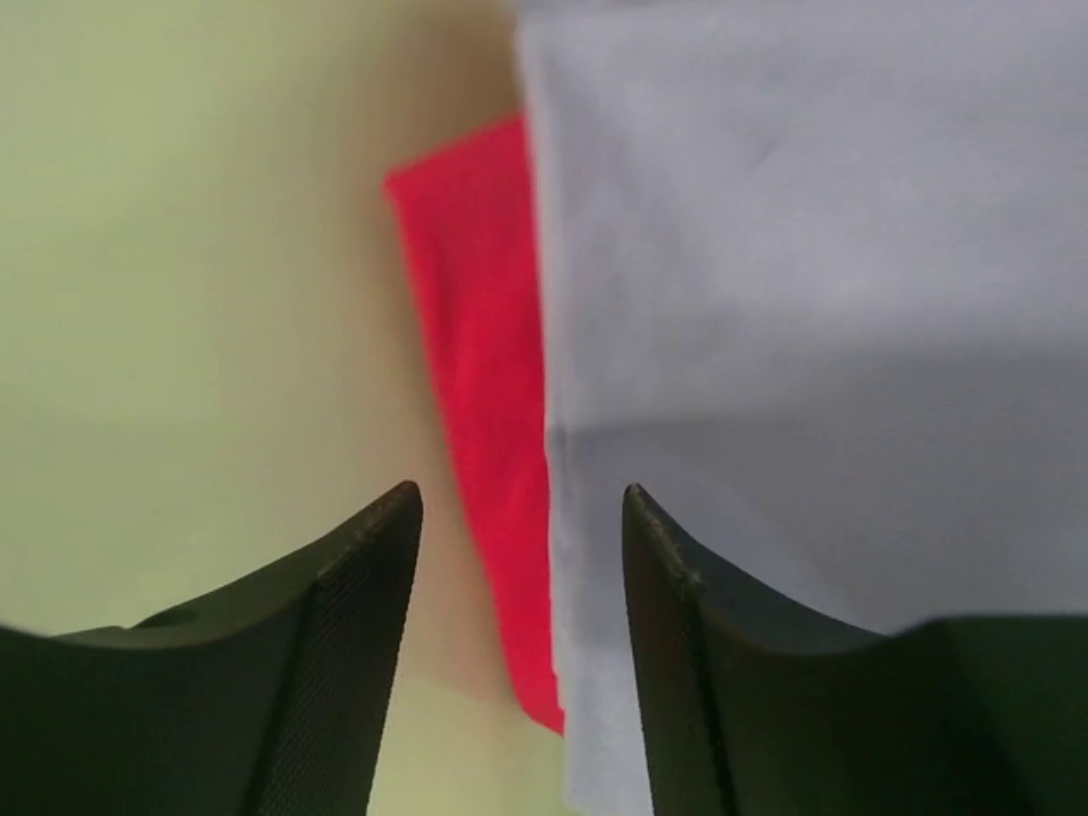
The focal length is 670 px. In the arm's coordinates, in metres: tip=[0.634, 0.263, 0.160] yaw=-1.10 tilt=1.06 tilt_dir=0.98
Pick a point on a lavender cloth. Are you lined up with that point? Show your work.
Lavender cloth: at (799, 289)
Going straight down, the gripper lands at: (650, 471)
Offset right in the picture ≈ 0.039 m
Offset up in the picture ≈ 0.048 m
Picture right, in the arm's axes = (cos(yaw), sin(yaw)) = (cos(-1.10), sin(-1.10)) = (0.454, -0.891)
Picture up, in the arm's axes = (-sin(yaw), cos(yaw)) = (0.891, 0.454)
Move = offset right * picture right + offset up * picture up = 0.039 * (0.454, -0.891) + 0.048 * (0.891, 0.454) = (0.060, -0.013) m
Goal = tip + move = (0.634, 0.263) + (0.060, -0.013) = (0.694, 0.250) m
Distance to move = sqrt(0.060^2 + (-0.013)^2) = 0.061 m
Lined up (within 0.02 m)? 0.061 >= 0.02, so no
